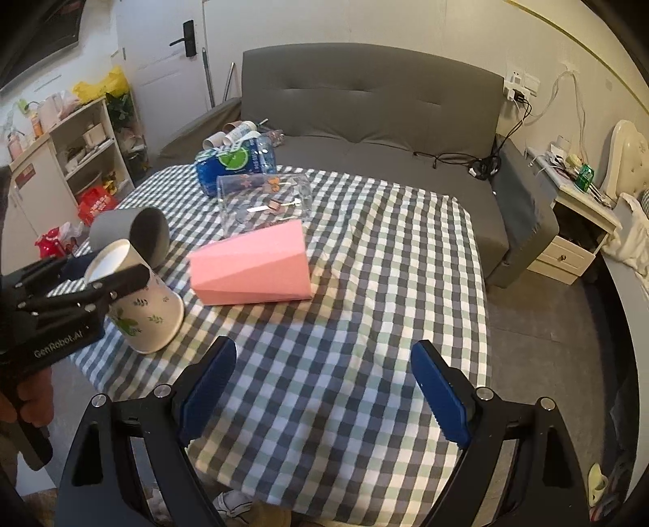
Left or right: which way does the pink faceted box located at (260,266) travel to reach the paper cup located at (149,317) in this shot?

Left

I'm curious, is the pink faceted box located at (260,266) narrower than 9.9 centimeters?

Yes

